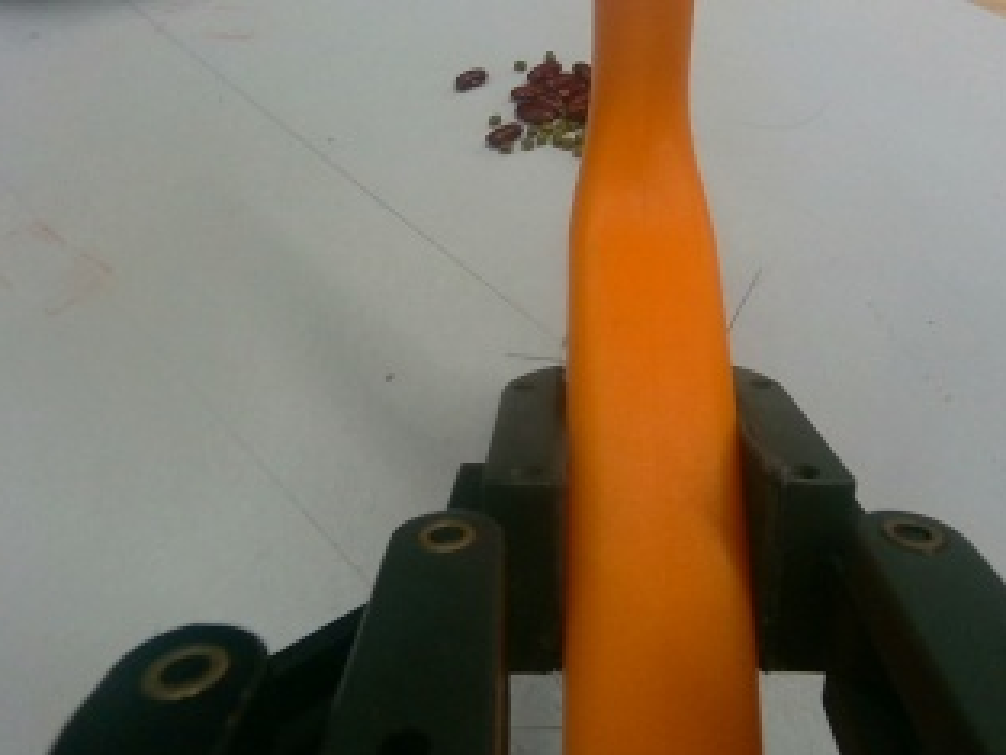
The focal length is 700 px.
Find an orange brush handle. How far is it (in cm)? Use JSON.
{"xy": [663, 698], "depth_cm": 7.4}
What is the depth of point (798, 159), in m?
0.280
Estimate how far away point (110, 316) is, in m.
0.227
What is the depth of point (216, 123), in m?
0.278
